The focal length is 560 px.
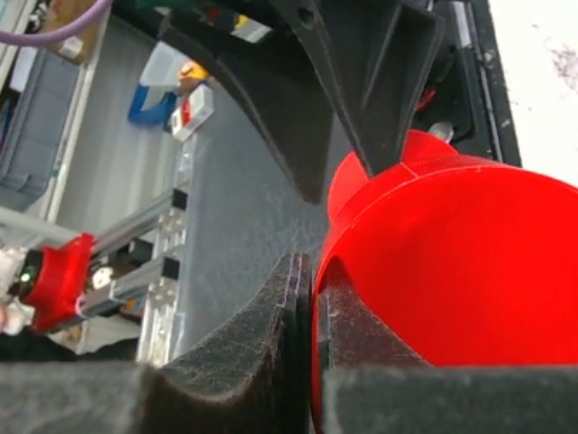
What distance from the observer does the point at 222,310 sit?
0.72m

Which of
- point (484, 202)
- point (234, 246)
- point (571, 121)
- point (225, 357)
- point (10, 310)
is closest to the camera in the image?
point (225, 357)

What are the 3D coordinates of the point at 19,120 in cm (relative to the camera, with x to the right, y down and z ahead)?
(-98.6, -35.7, 211.3)

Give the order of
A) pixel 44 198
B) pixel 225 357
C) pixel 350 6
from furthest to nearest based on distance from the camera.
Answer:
1. pixel 44 198
2. pixel 350 6
3. pixel 225 357

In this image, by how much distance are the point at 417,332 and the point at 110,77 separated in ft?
9.69

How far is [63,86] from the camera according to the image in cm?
230.0

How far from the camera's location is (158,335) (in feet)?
2.69

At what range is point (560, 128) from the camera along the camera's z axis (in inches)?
17.81

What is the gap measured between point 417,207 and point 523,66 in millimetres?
423

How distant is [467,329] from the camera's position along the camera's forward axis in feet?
0.51

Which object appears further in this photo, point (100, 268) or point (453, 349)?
point (100, 268)

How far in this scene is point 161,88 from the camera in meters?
2.76

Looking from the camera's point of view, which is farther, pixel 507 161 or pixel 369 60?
pixel 507 161

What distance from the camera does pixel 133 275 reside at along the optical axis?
90.9 cm

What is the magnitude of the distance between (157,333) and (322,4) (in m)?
0.68

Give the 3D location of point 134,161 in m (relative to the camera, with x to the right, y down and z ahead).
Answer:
(-0.762, -0.278, 2.836)

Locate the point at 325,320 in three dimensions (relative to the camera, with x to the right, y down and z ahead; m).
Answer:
(0.006, 0.018, 0.097)

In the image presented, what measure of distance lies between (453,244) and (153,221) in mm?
840

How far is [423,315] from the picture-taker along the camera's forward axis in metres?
0.16

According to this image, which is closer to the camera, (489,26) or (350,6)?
(350,6)

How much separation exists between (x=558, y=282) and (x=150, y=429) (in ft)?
0.44

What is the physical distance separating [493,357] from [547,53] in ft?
1.40

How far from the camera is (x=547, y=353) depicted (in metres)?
0.14
